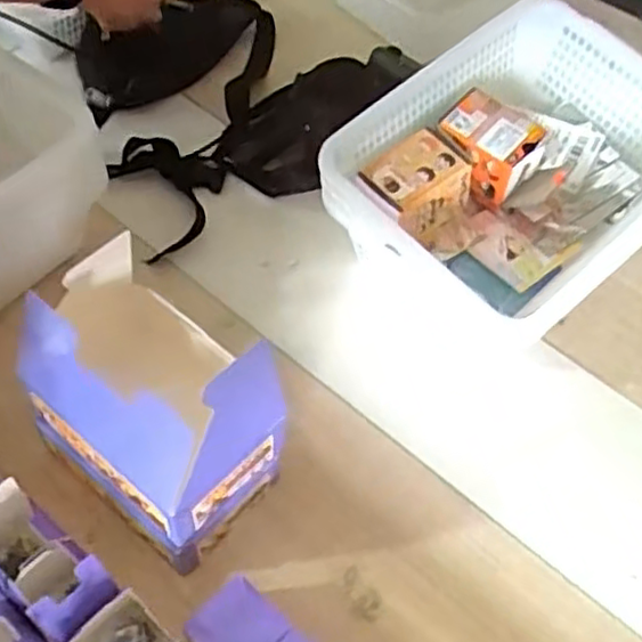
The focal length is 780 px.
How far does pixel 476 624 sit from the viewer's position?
26.04 inches

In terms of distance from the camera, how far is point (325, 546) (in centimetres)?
68.5

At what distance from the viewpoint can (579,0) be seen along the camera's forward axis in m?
1.193

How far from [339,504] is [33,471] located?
27.9 centimetres

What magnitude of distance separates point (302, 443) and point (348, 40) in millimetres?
622

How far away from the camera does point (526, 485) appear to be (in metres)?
0.764

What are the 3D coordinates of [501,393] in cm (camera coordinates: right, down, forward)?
(18.0, 7.3, 77.3)

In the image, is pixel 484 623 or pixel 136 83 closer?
pixel 484 623

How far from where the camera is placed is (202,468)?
1.849ft

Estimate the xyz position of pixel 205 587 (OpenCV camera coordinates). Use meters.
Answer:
(-0.097, 0.225, 0.661)

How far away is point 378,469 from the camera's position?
730 millimetres

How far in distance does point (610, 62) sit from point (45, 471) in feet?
2.400

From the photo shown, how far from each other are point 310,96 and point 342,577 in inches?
23.14

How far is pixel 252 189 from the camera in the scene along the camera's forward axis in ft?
3.075

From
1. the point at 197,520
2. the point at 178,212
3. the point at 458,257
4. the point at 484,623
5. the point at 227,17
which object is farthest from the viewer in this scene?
the point at 227,17

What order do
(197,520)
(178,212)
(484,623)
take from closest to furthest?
(197,520)
(484,623)
(178,212)

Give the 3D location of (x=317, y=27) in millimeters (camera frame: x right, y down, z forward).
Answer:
(-5, -416, 1096)

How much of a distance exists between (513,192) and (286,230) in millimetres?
254

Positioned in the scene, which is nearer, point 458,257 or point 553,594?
point 553,594

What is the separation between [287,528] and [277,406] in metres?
0.151

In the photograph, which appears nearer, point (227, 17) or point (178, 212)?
point (178, 212)

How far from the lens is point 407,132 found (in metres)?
0.800

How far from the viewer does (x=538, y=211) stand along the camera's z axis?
0.813 metres
